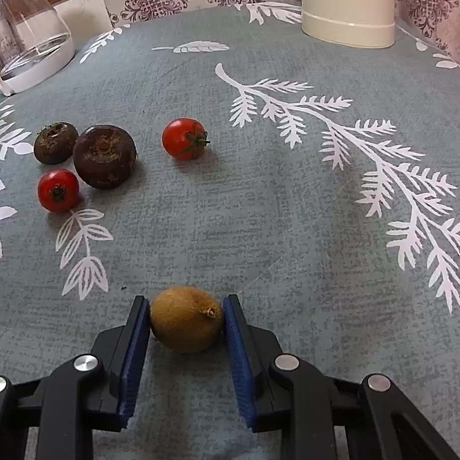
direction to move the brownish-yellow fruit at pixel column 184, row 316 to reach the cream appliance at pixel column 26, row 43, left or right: left
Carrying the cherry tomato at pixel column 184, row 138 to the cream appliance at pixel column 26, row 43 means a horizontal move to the left in the frame.
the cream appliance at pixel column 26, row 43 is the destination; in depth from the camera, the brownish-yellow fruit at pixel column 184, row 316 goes farther
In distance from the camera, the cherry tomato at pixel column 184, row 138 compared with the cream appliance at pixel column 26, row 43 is closer.
